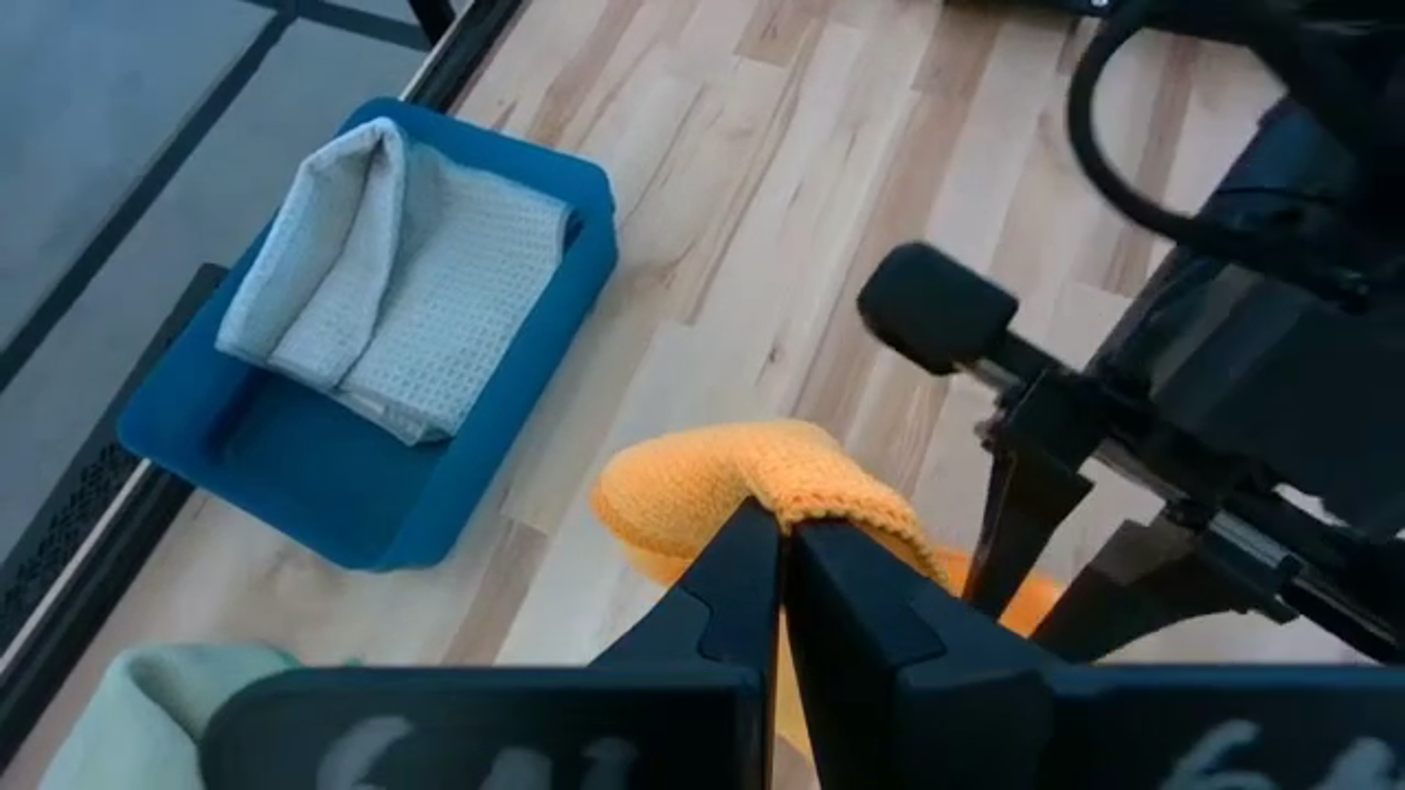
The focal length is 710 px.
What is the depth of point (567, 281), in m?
0.40
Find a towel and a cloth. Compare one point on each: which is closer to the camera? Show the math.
Towel: at (675, 481), depth ≈ 11.9 cm
Cloth: at (407, 262), depth ≈ 45.3 cm
Depths: 11.9 < 45.3
Closer: towel
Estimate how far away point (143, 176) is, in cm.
169.0
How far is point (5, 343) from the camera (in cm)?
155.0
